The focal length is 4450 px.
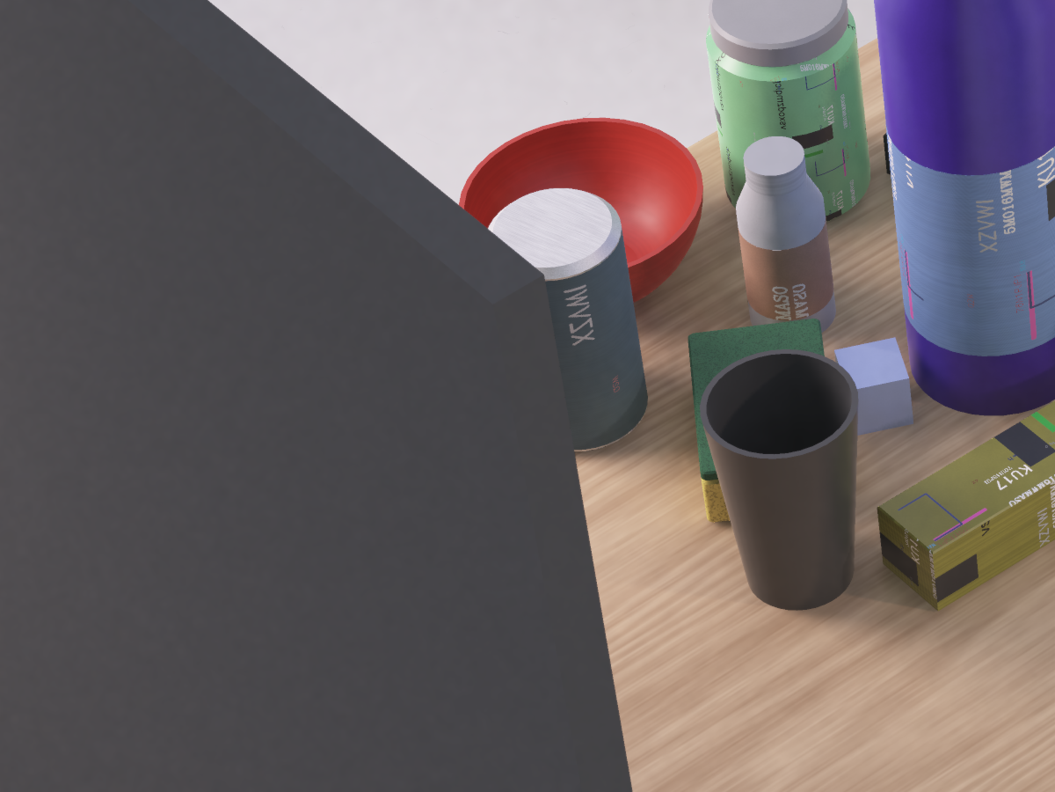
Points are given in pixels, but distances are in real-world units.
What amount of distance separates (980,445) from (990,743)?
0.16m

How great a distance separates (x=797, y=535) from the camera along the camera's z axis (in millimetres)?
2059

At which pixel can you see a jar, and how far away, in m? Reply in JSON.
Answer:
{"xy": [790, 91], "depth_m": 2.231}

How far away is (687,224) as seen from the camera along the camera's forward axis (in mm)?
2233

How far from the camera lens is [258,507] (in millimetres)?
1689

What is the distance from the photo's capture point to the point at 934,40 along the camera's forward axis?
2.03 metres

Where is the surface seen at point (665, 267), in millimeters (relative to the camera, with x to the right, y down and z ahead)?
(69, -65, 2234)

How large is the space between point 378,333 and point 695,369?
2.311 ft

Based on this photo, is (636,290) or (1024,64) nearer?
(1024,64)

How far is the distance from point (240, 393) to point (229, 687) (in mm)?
235

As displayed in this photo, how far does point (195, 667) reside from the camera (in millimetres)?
1868

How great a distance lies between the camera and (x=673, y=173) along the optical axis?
229.1cm

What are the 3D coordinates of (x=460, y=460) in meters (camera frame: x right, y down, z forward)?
(-0.022, 0.022, 1.484)

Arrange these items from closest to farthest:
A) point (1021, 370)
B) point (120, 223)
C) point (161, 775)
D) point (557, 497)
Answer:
point (557, 497), point (120, 223), point (161, 775), point (1021, 370)

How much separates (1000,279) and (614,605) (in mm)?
240

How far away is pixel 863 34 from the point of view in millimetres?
3410

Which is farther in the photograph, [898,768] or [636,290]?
[636,290]

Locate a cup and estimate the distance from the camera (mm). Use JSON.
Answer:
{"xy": [788, 472], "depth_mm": 2025}

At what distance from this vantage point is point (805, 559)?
81.61 inches
